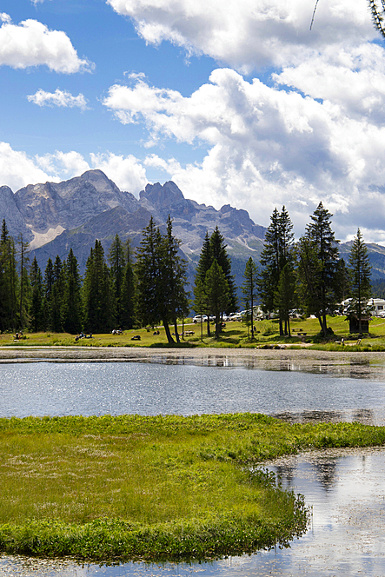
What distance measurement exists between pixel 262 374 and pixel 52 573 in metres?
47.6

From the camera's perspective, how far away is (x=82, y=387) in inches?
1863

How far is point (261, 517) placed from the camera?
569 inches

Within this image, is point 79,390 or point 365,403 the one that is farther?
point 79,390

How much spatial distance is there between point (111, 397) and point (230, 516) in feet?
91.2

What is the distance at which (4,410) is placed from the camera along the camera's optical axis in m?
34.9

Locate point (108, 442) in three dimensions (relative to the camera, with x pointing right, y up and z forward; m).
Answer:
(-3.23, -5.92, 24.18)

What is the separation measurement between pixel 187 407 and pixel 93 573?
25.0 meters

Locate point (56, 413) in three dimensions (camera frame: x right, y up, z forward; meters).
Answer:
(-7.38, -6.77, 34.16)

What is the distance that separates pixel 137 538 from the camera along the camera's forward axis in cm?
1322

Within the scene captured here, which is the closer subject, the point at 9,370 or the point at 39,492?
the point at 39,492

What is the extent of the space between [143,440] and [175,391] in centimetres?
2000

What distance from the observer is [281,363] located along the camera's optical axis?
235 feet

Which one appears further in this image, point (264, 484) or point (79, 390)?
point (79, 390)

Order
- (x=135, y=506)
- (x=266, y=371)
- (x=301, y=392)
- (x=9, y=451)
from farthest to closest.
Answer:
(x=266, y=371), (x=301, y=392), (x=9, y=451), (x=135, y=506)

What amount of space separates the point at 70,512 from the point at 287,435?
42.9ft

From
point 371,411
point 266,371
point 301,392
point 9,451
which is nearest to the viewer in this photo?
point 9,451

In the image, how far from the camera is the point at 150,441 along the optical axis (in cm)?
2453

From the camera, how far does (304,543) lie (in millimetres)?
13324

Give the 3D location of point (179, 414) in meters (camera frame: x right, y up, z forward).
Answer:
(-0.70, -6.74, 33.75)

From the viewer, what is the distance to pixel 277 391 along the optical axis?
144 feet

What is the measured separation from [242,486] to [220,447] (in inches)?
223

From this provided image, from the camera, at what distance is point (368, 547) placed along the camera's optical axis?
12847 mm
